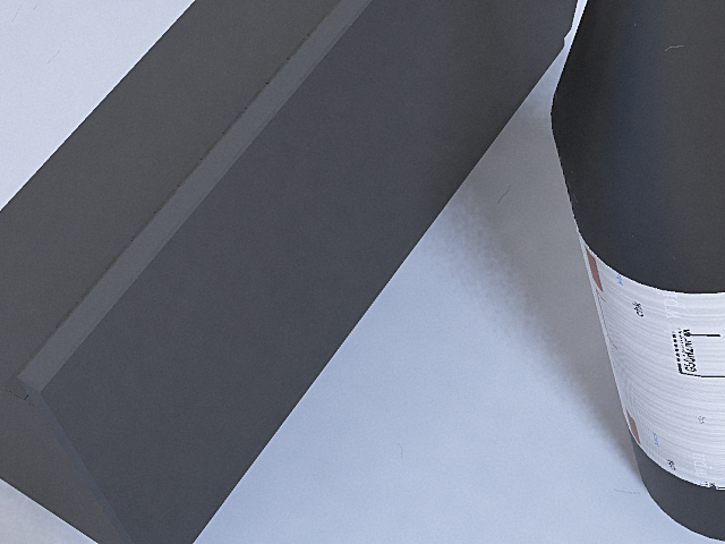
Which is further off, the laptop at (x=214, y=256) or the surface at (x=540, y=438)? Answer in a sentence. The surface at (x=540, y=438) is the farther one.
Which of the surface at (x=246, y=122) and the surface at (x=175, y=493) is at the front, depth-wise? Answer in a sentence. That's the surface at (x=246, y=122).
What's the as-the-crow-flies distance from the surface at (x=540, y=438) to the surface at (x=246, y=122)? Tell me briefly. Around 206 millimeters, point to point.
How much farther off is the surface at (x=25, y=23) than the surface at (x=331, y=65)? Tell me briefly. Something like 411 millimeters.
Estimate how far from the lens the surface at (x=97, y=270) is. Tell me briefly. Roughly 608 millimeters.
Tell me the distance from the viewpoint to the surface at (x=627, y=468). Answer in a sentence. Its depth is about 475 millimeters.
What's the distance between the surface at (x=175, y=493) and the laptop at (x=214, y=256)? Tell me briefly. approx 125 millimeters
